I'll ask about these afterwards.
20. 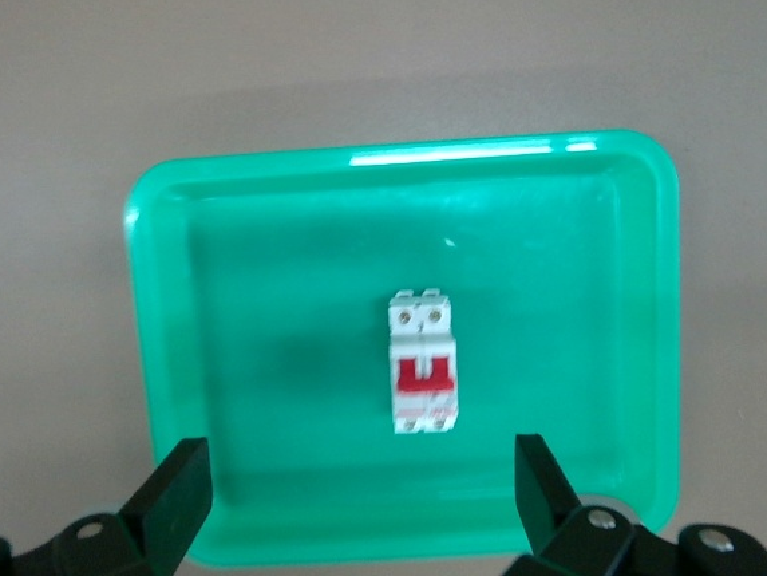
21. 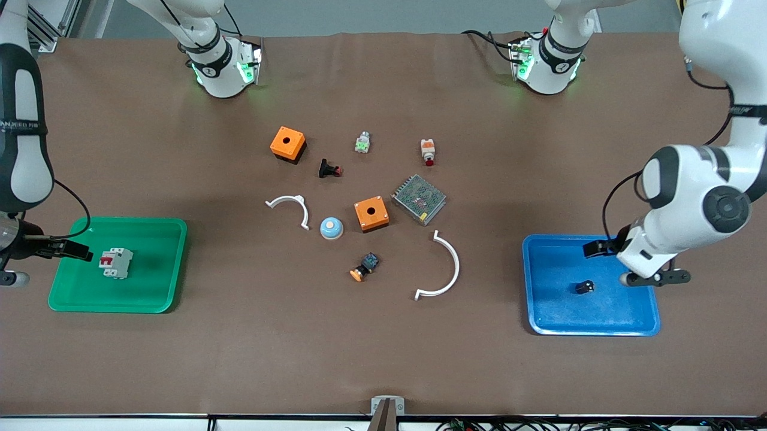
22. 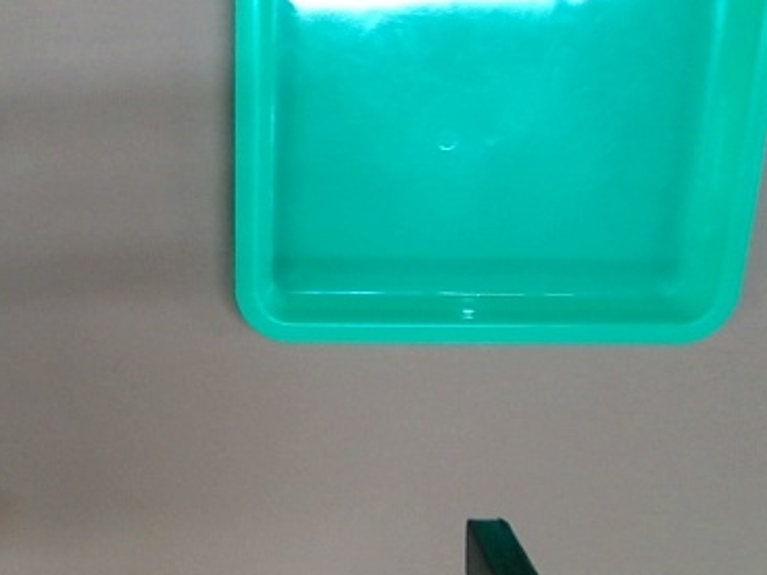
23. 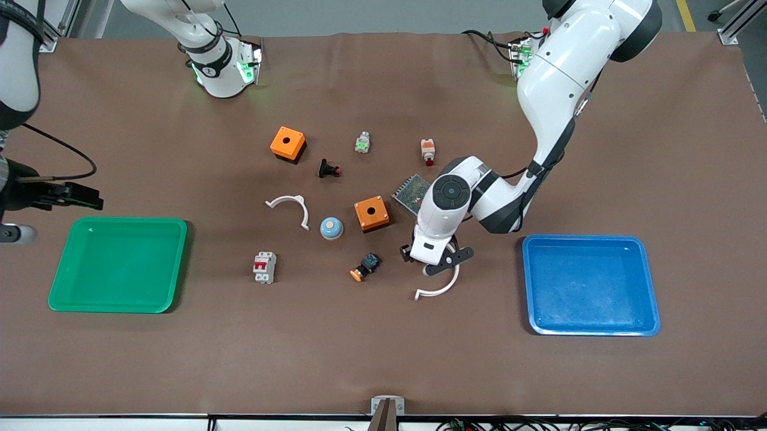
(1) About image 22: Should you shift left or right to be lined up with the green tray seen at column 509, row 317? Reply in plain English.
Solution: It's right for the green tray seen at column 509, row 317.
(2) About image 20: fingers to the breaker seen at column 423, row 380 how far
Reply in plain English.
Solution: The gap is 4.7 in.
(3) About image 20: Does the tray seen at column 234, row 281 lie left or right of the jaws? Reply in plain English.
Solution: Left!
